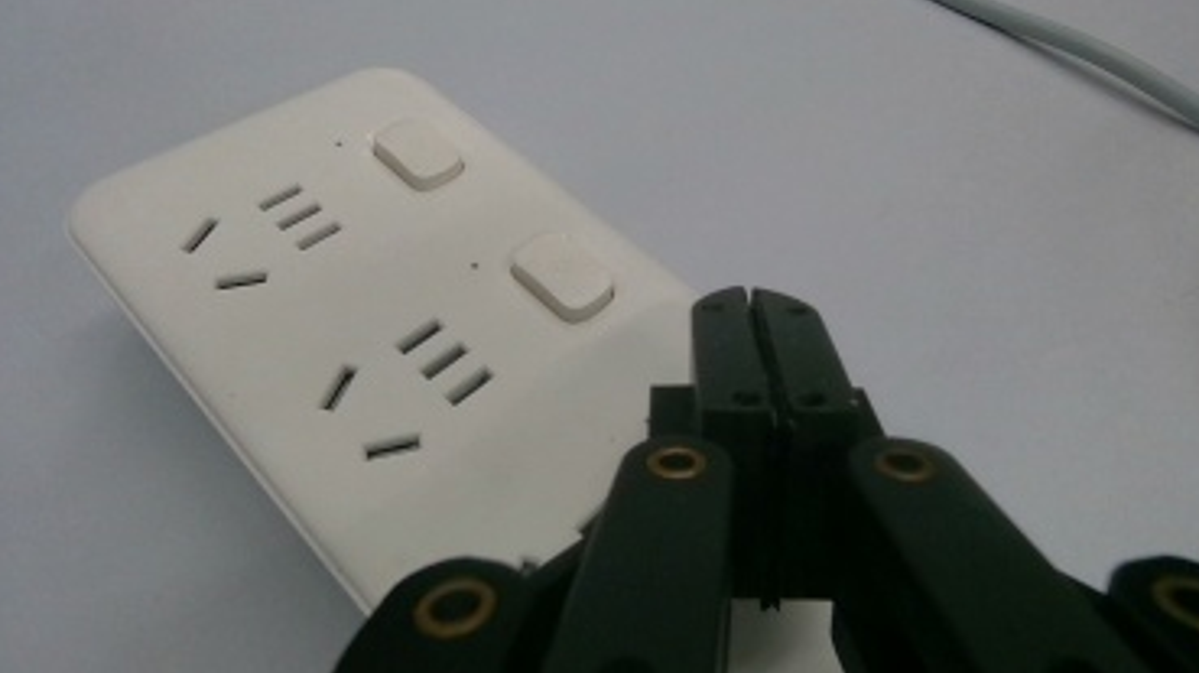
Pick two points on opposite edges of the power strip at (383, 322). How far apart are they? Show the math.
Real span ≈ 6.9 cm
Endpoints: (232, 443), (555, 186)
Apparent span = √((555 − 232)² + (443 − 186)²) = 413 px
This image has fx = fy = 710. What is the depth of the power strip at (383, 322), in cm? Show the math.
Distance = focal length × real span / apparent span = 710 × 6.9 / 413 = 11.9 cm
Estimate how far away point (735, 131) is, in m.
0.20
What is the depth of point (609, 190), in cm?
18.0
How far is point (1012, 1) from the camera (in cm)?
26.0
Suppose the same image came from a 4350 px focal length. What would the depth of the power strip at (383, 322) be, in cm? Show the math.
Distance = focal length × real span / apparent span = 4350 × 6.9 / 413 = 72.7 cm
